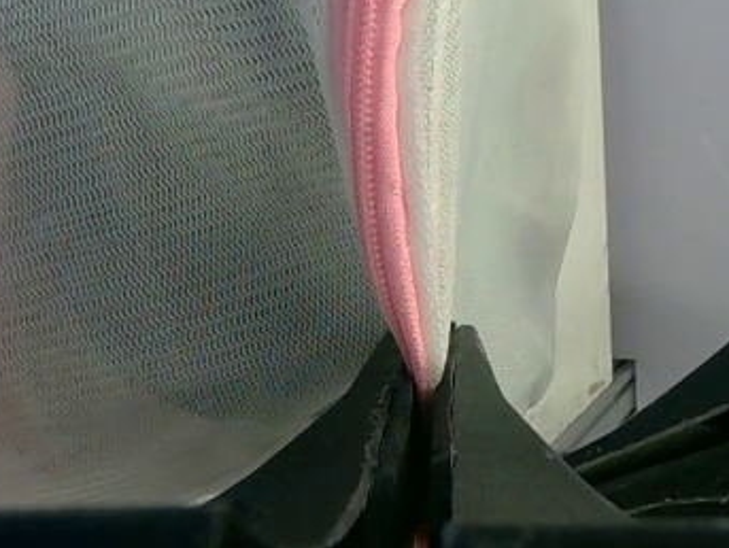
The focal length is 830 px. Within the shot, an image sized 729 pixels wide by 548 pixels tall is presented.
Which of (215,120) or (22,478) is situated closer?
(215,120)

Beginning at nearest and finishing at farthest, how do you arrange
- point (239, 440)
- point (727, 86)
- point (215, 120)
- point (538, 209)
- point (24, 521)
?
point (24, 521), point (215, 120), point (239, 440), point (538, 209), point (727, 86)

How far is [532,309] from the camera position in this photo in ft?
0.64

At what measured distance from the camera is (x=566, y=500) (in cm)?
7.6

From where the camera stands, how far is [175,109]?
12.9 centimetres

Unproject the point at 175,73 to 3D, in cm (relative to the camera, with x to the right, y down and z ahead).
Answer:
(-2.8, -3.0, 12.8)

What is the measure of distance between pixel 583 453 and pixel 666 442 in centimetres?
2.1

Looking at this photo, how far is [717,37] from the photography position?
0.70 m

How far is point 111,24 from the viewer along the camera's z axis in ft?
0.42

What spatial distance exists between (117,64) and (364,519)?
0.284 ft

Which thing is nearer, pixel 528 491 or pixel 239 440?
pixel 528 491

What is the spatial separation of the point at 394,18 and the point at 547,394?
541 mm

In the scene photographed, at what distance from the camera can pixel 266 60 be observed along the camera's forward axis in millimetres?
122

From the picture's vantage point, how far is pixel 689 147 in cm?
72.6

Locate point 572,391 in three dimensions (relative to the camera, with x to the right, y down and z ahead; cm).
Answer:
(16.8, 9.5, 66.0)

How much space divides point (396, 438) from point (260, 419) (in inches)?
2.36

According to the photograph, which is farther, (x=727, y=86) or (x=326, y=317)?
(x=727, y=86)

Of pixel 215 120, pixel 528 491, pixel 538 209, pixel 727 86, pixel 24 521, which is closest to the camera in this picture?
pixel 24 521

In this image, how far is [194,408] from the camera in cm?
15.4

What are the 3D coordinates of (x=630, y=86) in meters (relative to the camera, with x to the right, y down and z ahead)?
(0.250, -0.177, 0.745)

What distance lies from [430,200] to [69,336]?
0.257ft

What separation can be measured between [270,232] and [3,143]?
0.05 m

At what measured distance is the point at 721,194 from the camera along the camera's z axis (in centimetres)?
71.8
